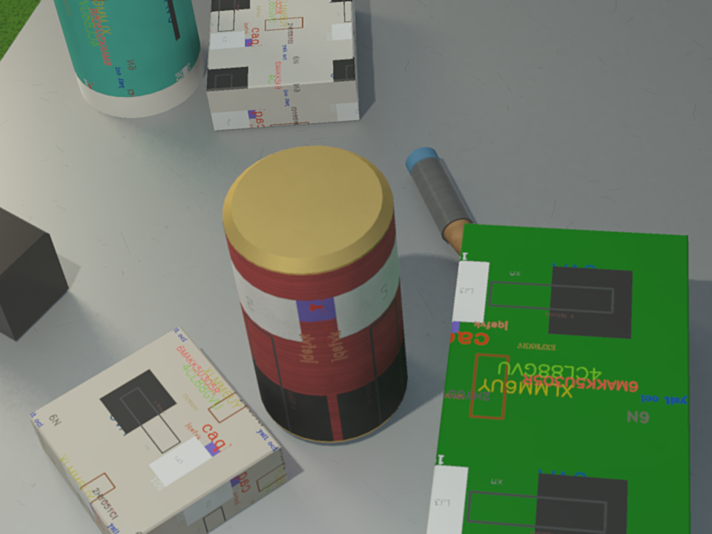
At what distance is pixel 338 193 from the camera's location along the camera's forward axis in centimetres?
56.0

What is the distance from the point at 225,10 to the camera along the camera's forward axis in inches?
30.62

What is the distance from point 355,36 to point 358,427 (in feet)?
0.845

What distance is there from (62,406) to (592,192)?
10.78 inches

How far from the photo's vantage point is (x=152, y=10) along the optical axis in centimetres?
72.5

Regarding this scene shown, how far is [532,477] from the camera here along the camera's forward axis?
1.808ft

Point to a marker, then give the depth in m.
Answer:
(438, 195), 0.699 m

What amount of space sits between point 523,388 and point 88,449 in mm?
181

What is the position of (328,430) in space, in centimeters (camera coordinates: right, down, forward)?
(-1.1, 6.9, 62.1)

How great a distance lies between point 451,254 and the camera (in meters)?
0.696

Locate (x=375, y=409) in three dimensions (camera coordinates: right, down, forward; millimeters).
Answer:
(8, 60, 620)

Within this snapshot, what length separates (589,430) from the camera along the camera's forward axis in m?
0.562

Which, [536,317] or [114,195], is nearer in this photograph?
[536,317]

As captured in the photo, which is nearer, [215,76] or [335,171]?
[335,171]

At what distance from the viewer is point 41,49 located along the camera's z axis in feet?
2.669

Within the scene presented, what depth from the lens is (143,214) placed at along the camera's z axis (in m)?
0.728

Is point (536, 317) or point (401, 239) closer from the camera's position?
point (536, 317)

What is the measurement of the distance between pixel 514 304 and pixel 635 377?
0.195ft
